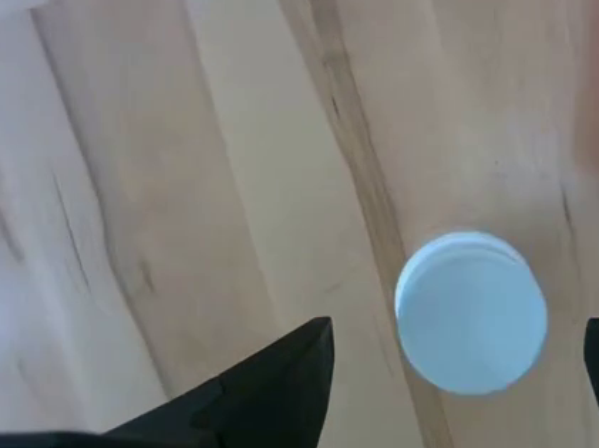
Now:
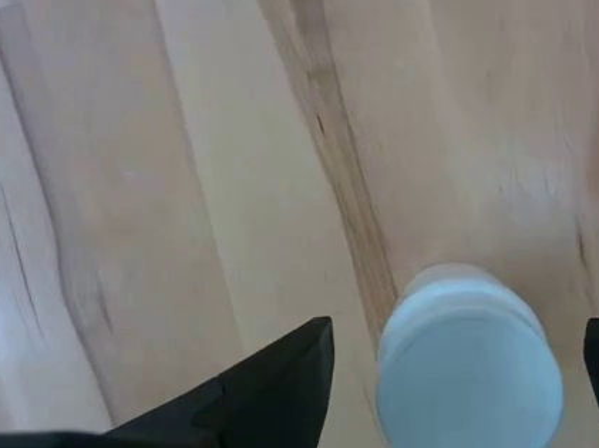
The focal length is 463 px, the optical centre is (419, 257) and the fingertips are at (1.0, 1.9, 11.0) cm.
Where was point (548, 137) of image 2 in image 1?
[536, 113]
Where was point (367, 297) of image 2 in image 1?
[380, 259]
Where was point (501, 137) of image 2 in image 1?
[495, 114]
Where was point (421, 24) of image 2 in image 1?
[424, 16]
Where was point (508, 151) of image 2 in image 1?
[501, 127]
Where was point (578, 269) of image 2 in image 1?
[564, 232]
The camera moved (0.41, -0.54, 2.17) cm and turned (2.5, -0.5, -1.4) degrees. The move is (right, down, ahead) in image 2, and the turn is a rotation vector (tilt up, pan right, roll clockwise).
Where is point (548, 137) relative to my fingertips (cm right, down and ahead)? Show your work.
Same point in image 1: (536, 113)
Lens distortion: small
Without the rotation = (536, 113) rotated by (-2.5, 0.5, 1.4) degrees = (542, 137)
Parallax in x = 542 − 548 = -6 px, too small to triangulate
Depth by eye ≈ 15.1 cm
Right of the camera = (x − centre x) × depth ÷ focal length = (548 − 419) × 15.1 ÷ 463 = 4.2 cm
Down from the camera = (y − centre y) × depth ÷ focal length = (137 − 257) × 15.1 ÷ 463 = -3.9 cm
From the fingertips = (right, down, depth) − fingertips = (4.2, -3.9, 15.1) − (1.0, 1.9, 11.0) = (3.2, -5.8, 4.1) cm
Would the fingertips close on that exact spot? no
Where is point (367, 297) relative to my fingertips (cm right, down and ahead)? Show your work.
Same point in image 1: (380, 259)
Lens distortion: small
Without the rotation = (380, 259) rotated by (-2.5, 0.5, 1.4) degrees = (384, 278)
Parallax in y = 278 − 297 = -19 px
Pixels from centre = 278 − 257 = 21 px
Depth = (focal length × move down − pixels from centre × move ahead) ÷ parallax = (463 × (-0.54) − 21 × 2.17) ÷ (-19) = (-250.02 − 45.57) ÷ (-19) = -295.59 ÷ (-19) = 15.6 cm
Right of the camera = (x − centre x) × depth ÷ focal length = (367 − 419) × 15.6 ÷ 463 = -1.8 cm
Down from the camera = (y − centre y) × depth ÷ focal length = (297 − 257) × 15.6 ÷ 463 = 1.3 cm
From the fingertips = (right, down, depth) − fingertips = (-1.8, 1.3, 15.6) − (1.0, 1.9, 11.0) = (-2.8, -0.6, 4.6) cm
Would the fingertips close on that exact spot? no
